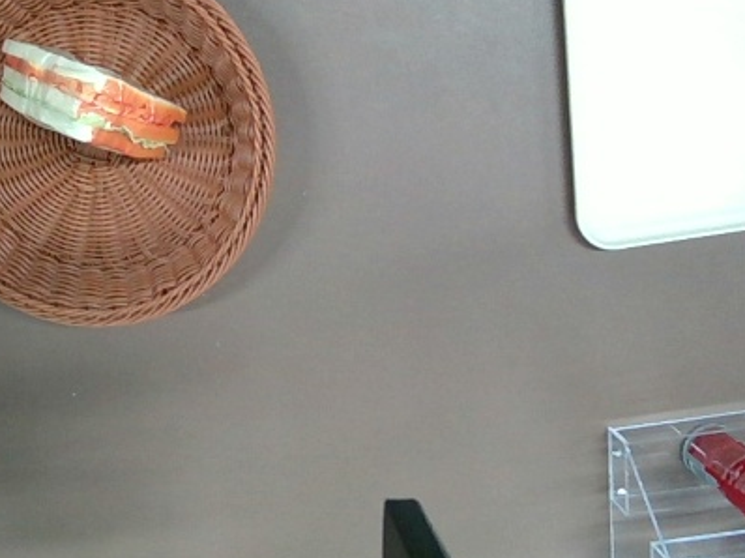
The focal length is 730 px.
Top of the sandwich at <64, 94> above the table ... 5.1 inches
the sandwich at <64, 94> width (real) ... 2.0 inches
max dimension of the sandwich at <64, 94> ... 5.7 inches
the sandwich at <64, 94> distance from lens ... 19.8 inches
